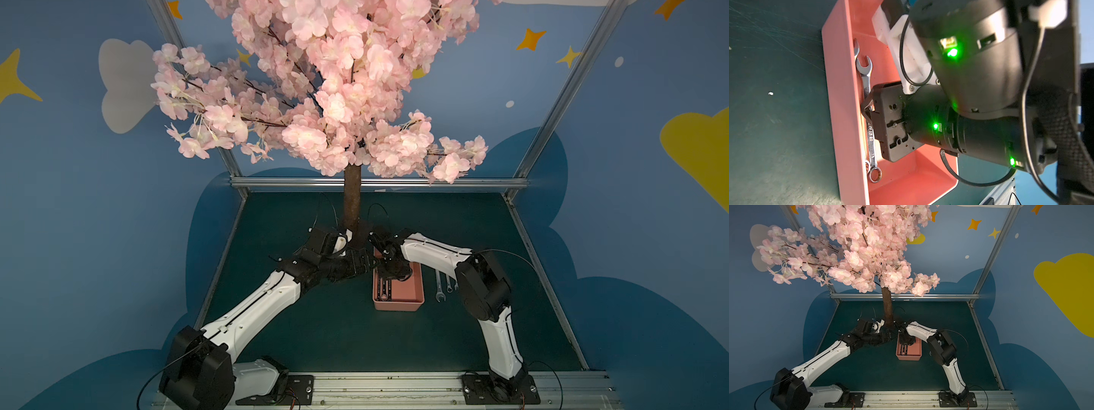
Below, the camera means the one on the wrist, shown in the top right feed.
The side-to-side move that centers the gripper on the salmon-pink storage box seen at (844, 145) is 8.0 centimeters left.
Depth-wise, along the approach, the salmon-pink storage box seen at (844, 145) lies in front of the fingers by 9.2 centimeters.
